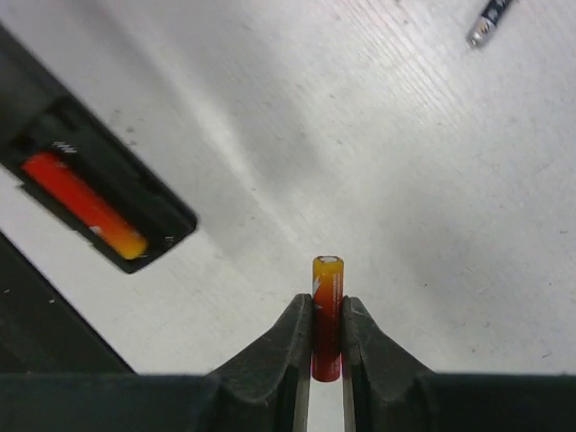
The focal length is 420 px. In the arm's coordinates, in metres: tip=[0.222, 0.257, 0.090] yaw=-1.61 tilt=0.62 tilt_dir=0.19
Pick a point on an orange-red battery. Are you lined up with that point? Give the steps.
Orange-red battery: at (328, 267)
Spot straight below the gripper: (326, 305)
Offset right in the image ~ 0.002 m
Offset up in the image ~ 0.017 m
Image right, in the arm's axes = (cos(yaw), sin(yaw)) = (cos(-1.61), sin(-1.61)) = (-0.039, -0.999)
Image up, in the arm's axes = (-sin(yaw), cos(yaw)) = (0.999, -0.039)
Move = offset right * image right + offset up * image up = 0.002 * (-0.039, -0.999) + 0.017 * (0.999, -0.039) = (0.017, -0.003) m
New position = tip + move = (0.222, 0.257) + (0.017, -0.003) = (0.239, 0.254) m
Distance to move = sqrt(0.017**2 + (-0.003)**2) = 0.017 m
Lined up (within 0.02 m)? 0.017 < 0.02, so yes
